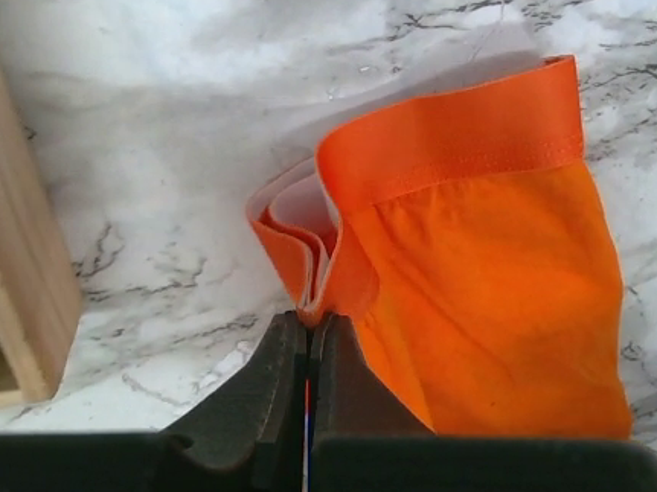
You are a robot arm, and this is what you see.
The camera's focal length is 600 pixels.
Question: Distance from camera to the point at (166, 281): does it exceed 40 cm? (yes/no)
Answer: No

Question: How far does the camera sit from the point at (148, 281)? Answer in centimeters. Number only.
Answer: 20.6

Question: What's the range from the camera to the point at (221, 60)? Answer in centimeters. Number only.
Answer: 17.3

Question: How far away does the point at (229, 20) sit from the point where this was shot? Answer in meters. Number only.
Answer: 0.168

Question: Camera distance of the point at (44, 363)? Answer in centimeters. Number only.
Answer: 16.2

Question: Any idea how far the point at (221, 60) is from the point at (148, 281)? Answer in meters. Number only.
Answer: 0.079

